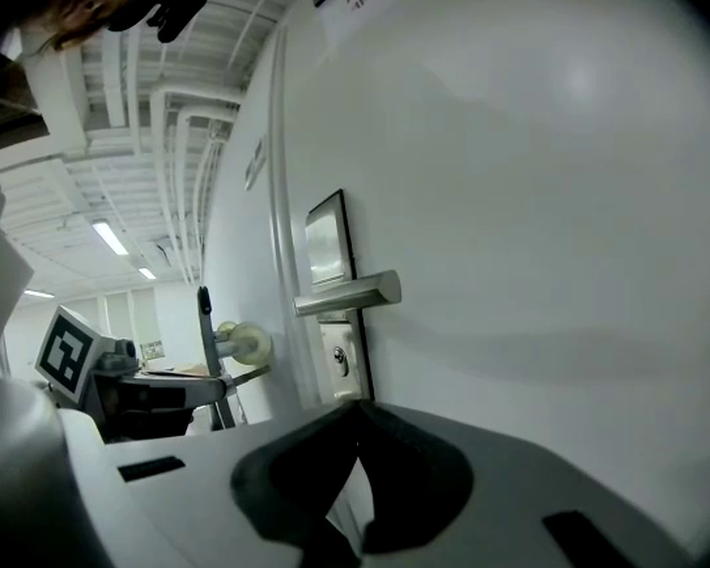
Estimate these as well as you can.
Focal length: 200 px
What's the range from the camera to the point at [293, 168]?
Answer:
301 mm
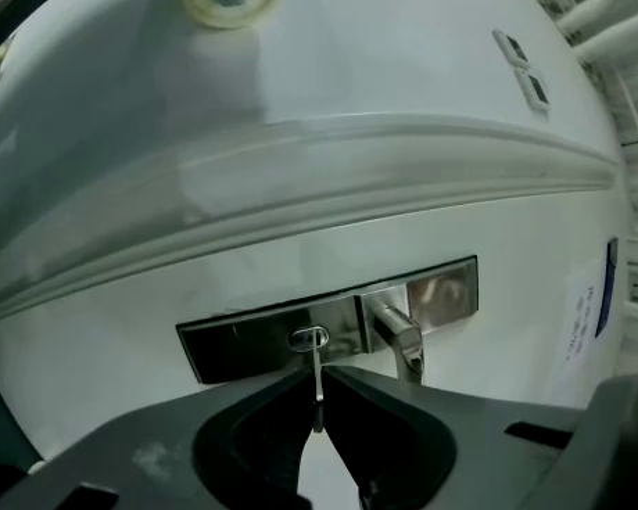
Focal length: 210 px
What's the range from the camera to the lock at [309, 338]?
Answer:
177 mm
